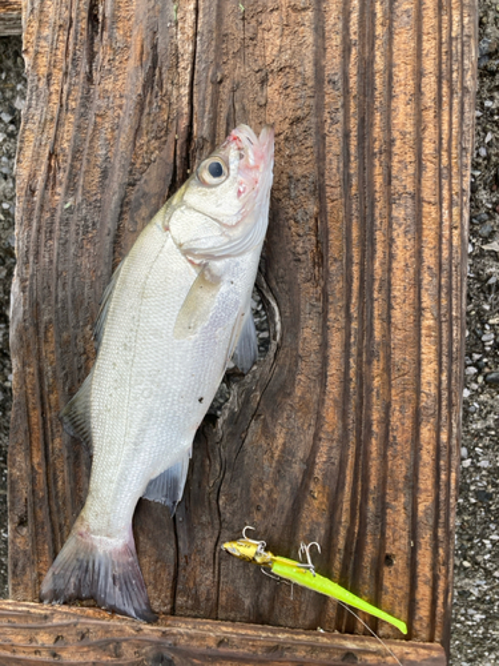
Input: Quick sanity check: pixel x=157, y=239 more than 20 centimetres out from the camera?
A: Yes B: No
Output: A
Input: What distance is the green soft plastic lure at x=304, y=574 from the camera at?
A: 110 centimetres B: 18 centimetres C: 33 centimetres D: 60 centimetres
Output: C
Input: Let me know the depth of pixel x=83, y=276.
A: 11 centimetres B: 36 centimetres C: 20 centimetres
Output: B
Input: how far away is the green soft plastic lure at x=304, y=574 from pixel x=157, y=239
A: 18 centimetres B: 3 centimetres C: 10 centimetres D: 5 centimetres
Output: A
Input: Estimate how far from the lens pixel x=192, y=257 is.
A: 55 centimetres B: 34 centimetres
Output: B
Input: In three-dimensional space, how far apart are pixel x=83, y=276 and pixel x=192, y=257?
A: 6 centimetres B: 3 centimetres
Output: A
